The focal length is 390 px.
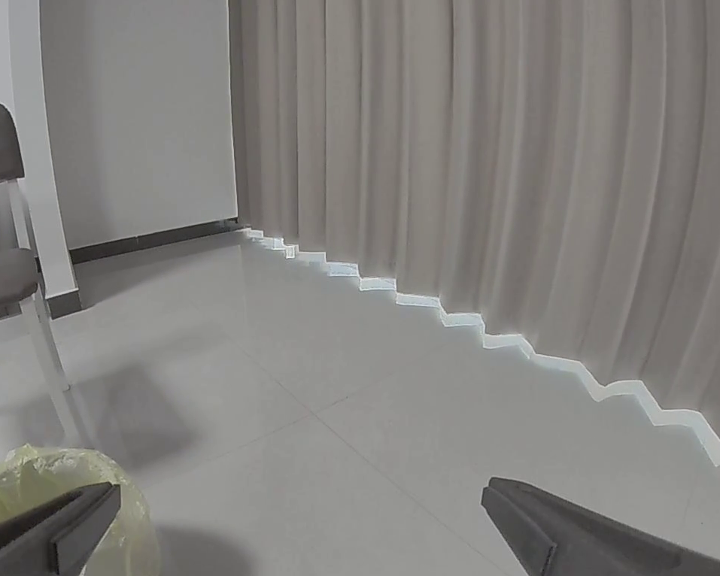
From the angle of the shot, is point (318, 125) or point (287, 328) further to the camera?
point (318, 125)

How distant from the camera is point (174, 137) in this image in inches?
80.82

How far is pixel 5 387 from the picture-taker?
0.850m

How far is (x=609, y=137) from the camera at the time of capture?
90.2 cm

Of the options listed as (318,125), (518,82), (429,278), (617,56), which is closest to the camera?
(617,56)

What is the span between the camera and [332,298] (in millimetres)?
1585

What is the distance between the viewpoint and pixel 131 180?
1.948 m

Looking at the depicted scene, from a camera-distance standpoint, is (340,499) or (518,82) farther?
(518,82)

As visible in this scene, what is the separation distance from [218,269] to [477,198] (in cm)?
123.6

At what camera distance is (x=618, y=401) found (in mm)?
1002

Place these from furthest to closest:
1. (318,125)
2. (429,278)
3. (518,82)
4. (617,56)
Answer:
(318,125) > (429,278) > (518,82) > (617,56)

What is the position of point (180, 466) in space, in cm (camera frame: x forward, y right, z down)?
(71.9, -36.9, 38.0)

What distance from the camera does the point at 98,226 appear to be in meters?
1.889

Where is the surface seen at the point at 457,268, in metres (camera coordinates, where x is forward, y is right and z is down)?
(1.354, 0.337, -0.069)

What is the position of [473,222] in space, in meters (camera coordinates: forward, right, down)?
(1.294, 0.381, -0.215)

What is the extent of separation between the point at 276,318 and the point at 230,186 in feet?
4.536

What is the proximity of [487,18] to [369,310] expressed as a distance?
1074 millimetres

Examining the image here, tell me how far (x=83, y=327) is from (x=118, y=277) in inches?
21.04

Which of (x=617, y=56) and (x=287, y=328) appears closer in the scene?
(x=617, y=56)

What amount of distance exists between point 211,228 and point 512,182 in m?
1.914

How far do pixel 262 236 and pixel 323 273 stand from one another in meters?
0.719

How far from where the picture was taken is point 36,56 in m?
0.963

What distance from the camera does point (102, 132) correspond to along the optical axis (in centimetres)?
176.0
